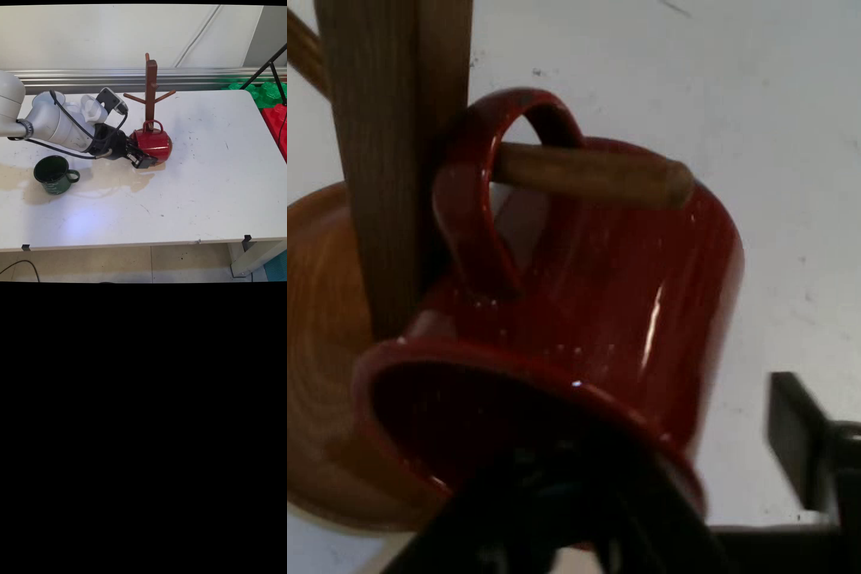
**Question:** Need depth of the wooden mug tree @ (392, 143) from the camera. Answer in metres. No need to be exact. Just the number.
**Answer:** 0.16

**Question:** Give the 3D distance separating the spot at pixel (369, 203) and the wooden mug tree @ (392, 143). Answer in metres. No need to be exact. Just the number.
**Answer:** 0.03

**Question:** Which is the far one, the spot at pixel (382, 188) or the spot at pixel (328, 452)?
**Answer:** spot at pixel (328, 452)

**Question:** Depth-wise, which is further back, the spot at pixel (369, 203) or the spot at pixel (359, 91)?
**Answer:** spot at pixel (369, 203)

**Question:** Is the spot at pixel (458, 97) farther from the camera than the spot at pixel (406, 235), or is it the other way around?
**Answer:** spot at pixel (406, 235)

**Question:** How far does the spot at pixel (385, 524) lie from the point of view of this shot? Answer in metres. No need to be exact. Just the number.
**Answer:** 0.26

